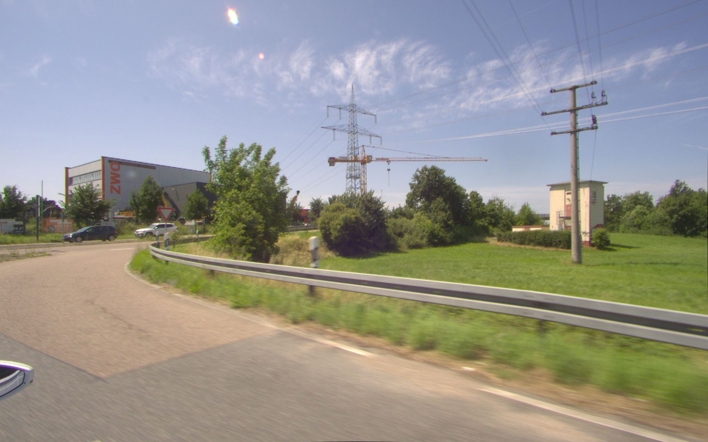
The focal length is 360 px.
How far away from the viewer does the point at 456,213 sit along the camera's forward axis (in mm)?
77438

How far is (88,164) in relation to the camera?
72.3 m

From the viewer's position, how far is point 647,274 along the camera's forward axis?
25614mm

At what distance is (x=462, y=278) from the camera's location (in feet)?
74.3

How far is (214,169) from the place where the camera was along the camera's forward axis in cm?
2599

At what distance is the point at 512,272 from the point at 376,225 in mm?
25252

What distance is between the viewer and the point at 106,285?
9808 millimetres

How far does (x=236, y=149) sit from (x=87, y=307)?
70.0ft

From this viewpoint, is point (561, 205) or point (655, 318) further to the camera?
point (561, 205)

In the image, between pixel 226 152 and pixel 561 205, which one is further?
pixel 561 205

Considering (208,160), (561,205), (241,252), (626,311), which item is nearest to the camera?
(626,311)

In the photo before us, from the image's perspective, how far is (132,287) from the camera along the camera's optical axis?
31.1 ft

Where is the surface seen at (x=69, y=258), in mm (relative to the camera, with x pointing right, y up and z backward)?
(-14536, -1503, -18471)

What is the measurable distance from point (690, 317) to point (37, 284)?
66.9 ft

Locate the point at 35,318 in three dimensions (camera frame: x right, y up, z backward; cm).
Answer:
(-548, -150, -622)

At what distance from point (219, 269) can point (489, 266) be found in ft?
91.9

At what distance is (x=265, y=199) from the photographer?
26.4 metres

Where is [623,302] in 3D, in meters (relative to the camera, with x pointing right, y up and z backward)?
(10.87, -2.93, -14.66)

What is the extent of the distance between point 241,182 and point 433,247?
42.3 m

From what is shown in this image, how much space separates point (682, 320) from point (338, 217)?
3365 centimetres

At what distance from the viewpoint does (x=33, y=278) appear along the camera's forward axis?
11.1 meters

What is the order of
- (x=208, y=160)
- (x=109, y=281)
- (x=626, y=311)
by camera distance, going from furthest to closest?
(x=208, y=160) > (x=626, y=311) > (x=109, y=281)

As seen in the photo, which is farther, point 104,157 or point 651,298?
point 104,157
